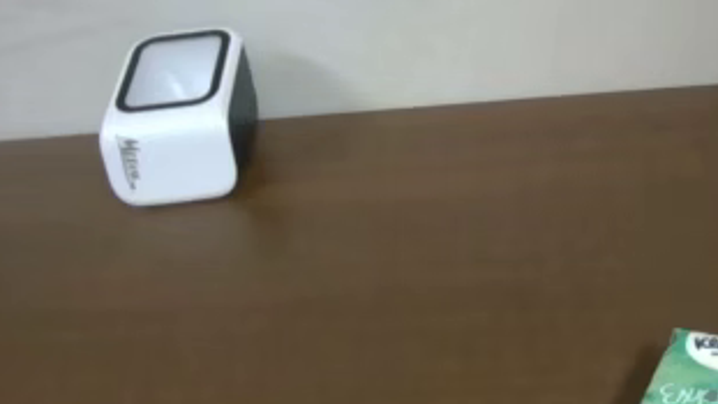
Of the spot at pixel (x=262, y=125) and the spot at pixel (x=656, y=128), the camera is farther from the spot at pixel (x=262, y=125).
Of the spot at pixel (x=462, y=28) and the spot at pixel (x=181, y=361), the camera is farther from the spot at pixel (x=462, y=28).
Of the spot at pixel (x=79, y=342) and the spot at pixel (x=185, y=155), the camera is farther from the spot at pixel (x=185, y=155).
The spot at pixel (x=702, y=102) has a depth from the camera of 54.9 cm.
